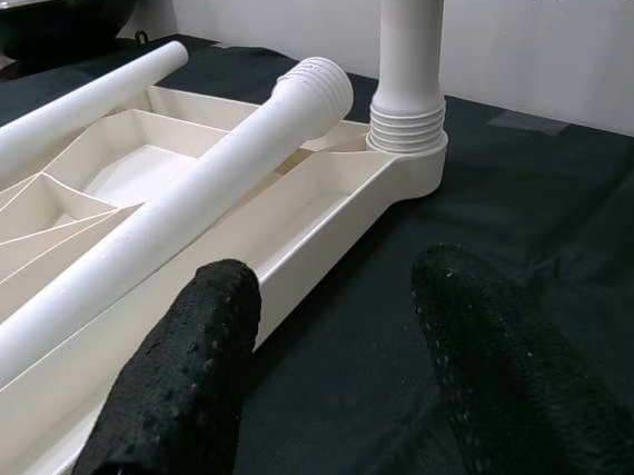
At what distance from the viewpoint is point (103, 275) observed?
221 millimetres

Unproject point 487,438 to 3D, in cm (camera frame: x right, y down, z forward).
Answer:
(2.6, 3.1, 6.9)

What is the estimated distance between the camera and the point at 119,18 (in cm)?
81.1

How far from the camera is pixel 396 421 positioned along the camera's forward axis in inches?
8.23

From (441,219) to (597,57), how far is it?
0.227 meters

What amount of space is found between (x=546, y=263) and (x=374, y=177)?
0.119m

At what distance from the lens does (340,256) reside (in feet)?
0.939

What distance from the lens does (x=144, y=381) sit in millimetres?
61

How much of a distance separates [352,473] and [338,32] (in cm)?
55.6

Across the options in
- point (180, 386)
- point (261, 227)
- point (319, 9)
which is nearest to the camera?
point (180, 386)

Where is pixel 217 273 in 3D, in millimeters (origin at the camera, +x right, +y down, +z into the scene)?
(-20, 7, 89)

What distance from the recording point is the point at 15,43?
2.555 ft

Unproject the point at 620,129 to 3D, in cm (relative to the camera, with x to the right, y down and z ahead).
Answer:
(27.2, -9.7, 41.2)

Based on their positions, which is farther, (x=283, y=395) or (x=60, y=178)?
(x=60, y=178)

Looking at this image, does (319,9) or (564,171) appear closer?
(564,171)

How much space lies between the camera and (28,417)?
200 millimetres

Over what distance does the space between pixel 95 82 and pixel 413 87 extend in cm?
29.6

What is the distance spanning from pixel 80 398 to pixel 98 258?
6.8cm

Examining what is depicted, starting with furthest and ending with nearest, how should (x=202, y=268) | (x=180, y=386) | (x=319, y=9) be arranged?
(x=319, y=9) > (x=202, y=268) > (x=180, y=386)

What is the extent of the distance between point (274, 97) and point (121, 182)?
0.177 m

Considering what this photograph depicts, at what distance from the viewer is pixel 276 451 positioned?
0.202 metres

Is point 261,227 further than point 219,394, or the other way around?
point 261,227

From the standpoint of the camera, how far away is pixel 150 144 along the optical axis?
45.2 cm
